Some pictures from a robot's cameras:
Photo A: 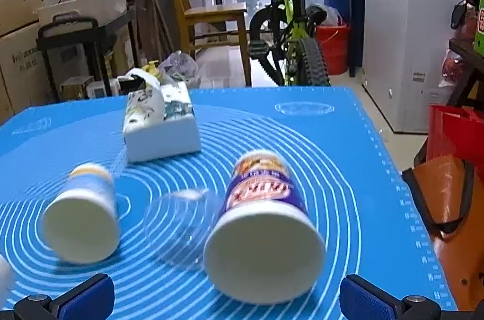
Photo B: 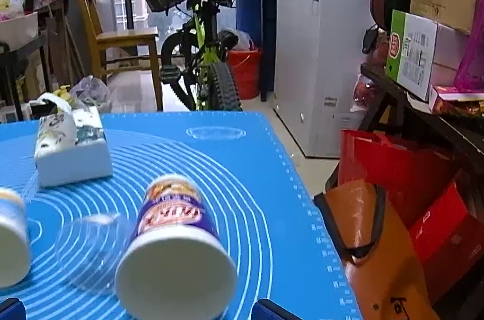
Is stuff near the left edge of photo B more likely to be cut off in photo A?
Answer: No
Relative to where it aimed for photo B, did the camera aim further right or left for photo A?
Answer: Left
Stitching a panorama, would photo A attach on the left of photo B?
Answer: Yes
